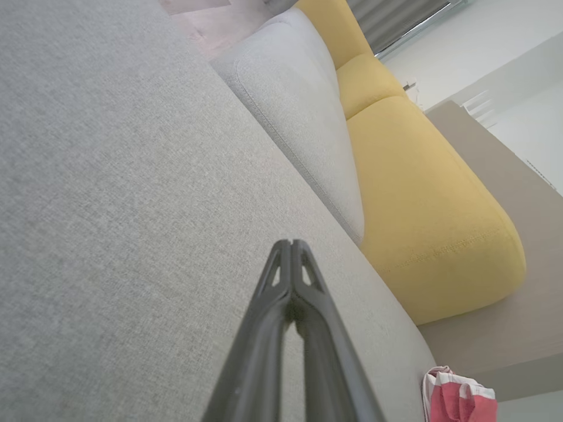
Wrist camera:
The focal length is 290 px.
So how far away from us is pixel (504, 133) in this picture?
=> Maybe 159.2cm.
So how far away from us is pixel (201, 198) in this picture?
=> Maybe 22.6cm.
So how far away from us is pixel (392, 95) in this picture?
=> Maybe 158.4cm.
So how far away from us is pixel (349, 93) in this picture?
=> Maybe 187.8cm.
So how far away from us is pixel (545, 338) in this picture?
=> Maybe 66.2cm.
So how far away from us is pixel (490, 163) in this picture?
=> Maybe 117.9cm.
